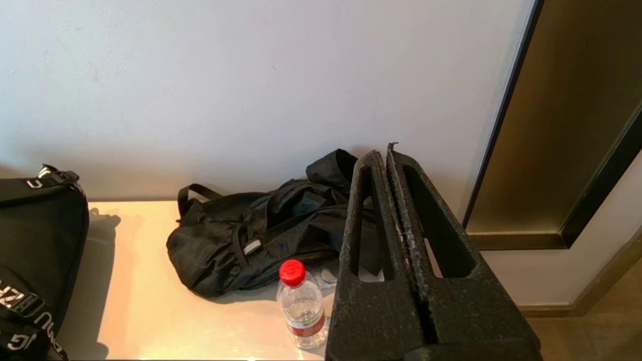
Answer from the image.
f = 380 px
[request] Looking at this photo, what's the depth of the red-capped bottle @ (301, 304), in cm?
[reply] About 49.8 cm
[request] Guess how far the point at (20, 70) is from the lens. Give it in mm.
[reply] About 626 mm
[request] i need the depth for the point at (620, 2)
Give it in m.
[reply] About 0.503 m
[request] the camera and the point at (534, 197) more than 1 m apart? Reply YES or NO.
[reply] NO
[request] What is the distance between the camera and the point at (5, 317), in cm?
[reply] About 51.5 cm
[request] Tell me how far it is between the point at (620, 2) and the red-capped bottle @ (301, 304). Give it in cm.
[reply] About 59.7 cm
